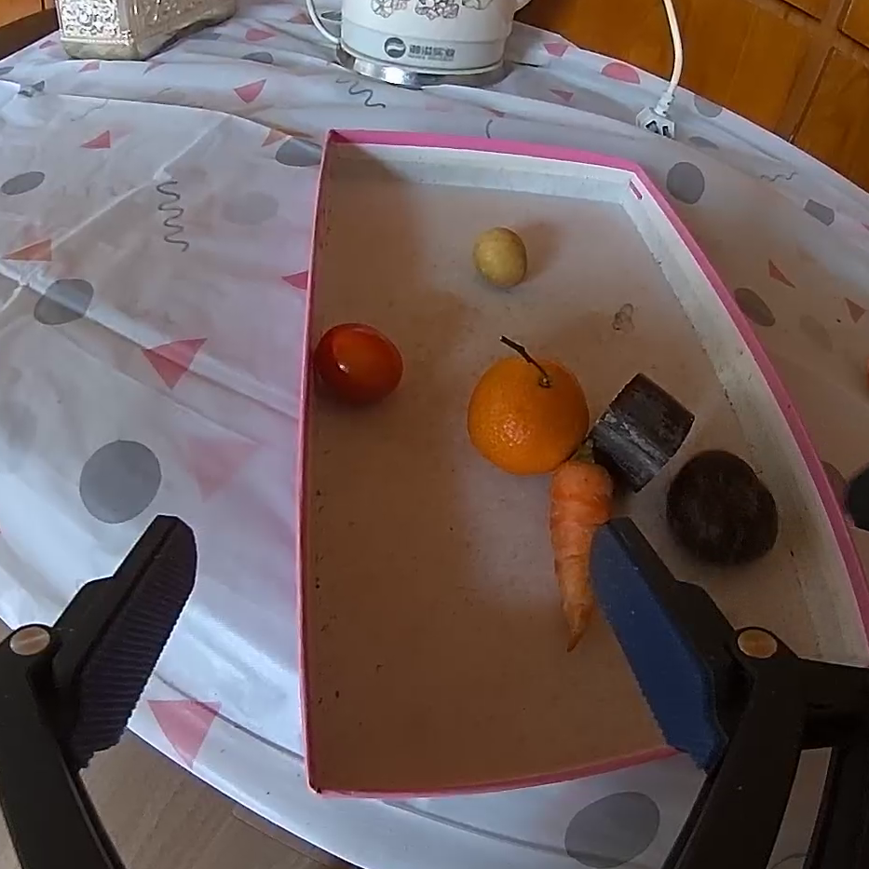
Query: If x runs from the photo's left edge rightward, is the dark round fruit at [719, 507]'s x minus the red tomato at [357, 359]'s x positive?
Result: yes
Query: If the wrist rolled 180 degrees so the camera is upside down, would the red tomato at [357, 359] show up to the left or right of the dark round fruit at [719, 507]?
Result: right
